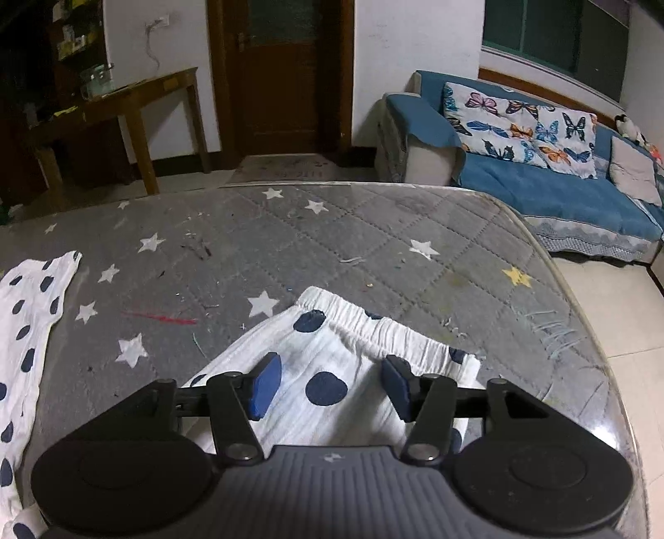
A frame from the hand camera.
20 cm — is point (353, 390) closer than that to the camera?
Yes.

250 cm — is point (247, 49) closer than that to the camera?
Yes.

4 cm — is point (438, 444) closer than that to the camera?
No.

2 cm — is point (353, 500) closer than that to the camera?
No.

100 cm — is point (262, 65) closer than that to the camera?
No.

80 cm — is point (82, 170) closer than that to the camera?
No.

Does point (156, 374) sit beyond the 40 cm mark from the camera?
No.

